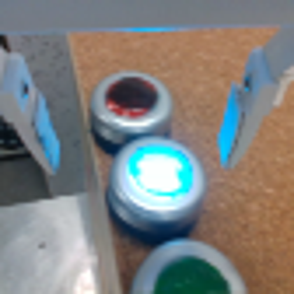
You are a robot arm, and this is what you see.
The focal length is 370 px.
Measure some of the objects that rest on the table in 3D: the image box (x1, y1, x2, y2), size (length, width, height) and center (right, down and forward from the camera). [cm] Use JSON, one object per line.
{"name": "silver button with blue light", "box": [108, 136, 206, 238], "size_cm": [6.5, 6.3, 4.4], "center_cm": [0.7, 3.2, 26.3]}

